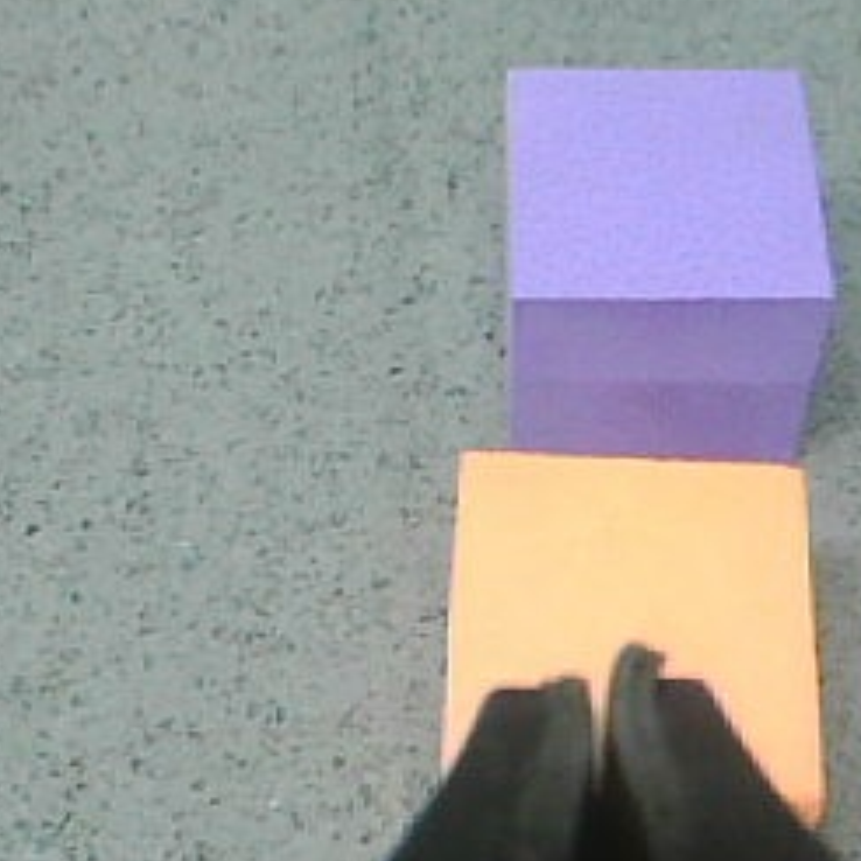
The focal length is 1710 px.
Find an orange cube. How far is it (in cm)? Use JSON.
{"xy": [579, 554], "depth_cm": 28.7}
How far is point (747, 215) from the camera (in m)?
0.332
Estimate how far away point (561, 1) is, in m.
0.456
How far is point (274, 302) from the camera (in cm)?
39.3
